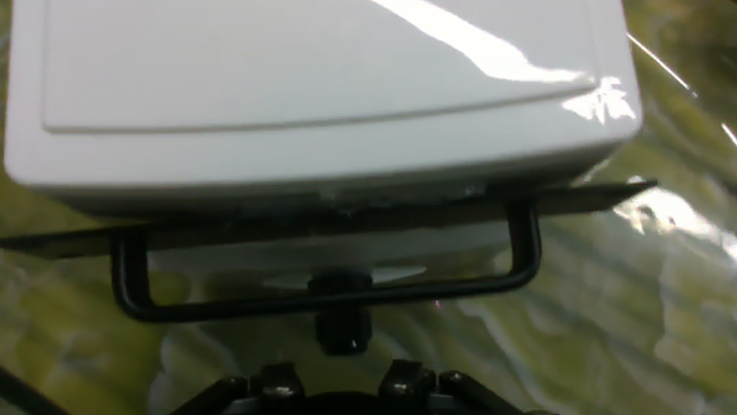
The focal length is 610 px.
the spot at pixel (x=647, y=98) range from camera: 14.9 inches.
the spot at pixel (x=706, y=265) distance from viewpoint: 14.0 inches.
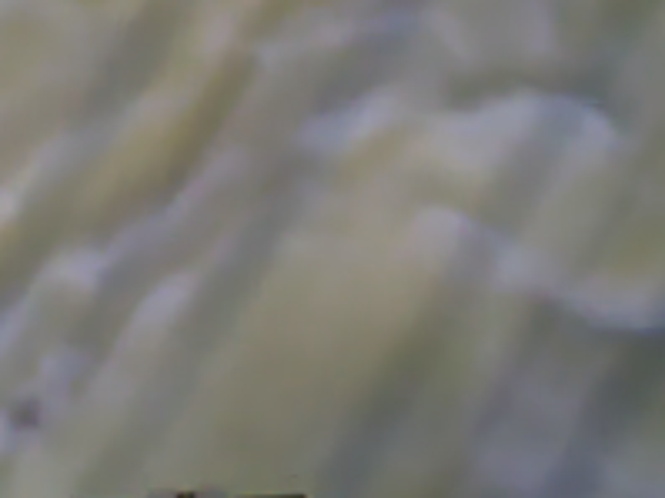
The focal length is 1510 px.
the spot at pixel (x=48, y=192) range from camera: 11.9 inches.
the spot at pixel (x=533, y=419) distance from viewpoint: 12.4 inches.
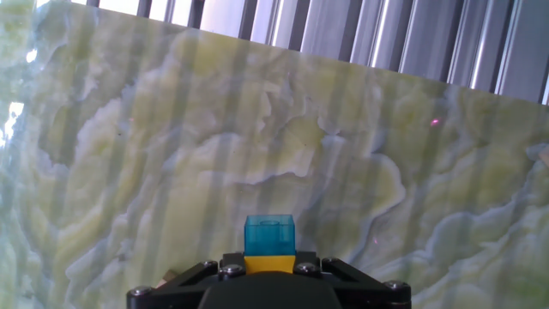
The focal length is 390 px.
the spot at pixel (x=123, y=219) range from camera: 12.1 inches.
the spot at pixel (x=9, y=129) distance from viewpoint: 12.0 inches.
